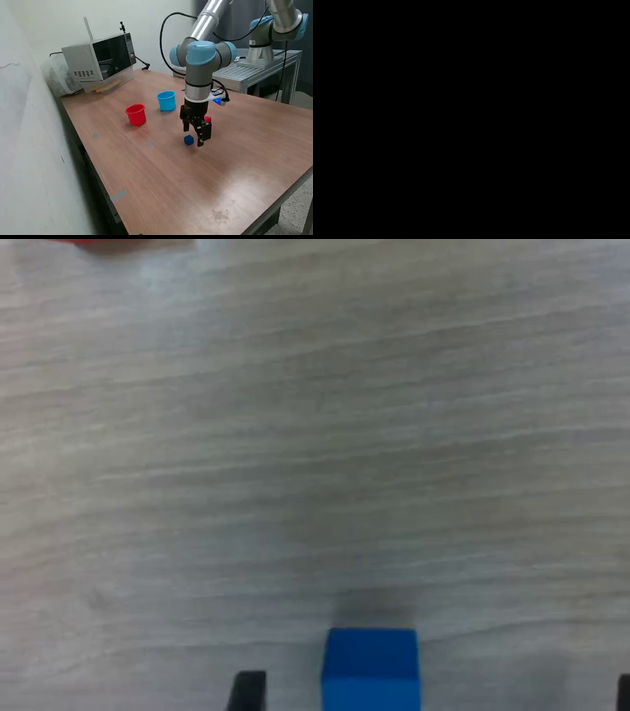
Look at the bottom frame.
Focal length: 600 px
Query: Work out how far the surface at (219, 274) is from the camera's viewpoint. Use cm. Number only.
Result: 15.7
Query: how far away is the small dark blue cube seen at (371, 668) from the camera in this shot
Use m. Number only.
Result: 0.156
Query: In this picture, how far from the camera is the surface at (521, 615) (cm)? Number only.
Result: 17.0
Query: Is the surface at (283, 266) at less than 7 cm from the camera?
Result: no
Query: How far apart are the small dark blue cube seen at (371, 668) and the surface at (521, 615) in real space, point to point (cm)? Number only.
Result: 4.6
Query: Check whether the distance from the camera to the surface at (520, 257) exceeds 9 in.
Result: no
